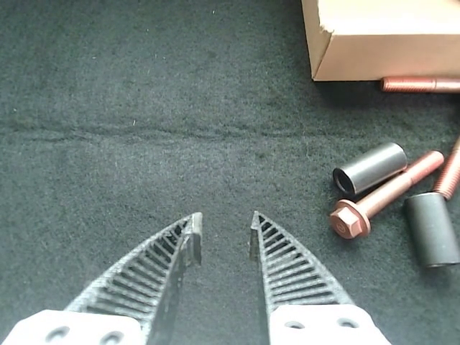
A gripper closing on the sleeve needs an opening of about 0.6 in.
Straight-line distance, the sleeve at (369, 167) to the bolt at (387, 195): 0.6 in.
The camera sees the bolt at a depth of 6.1 in.
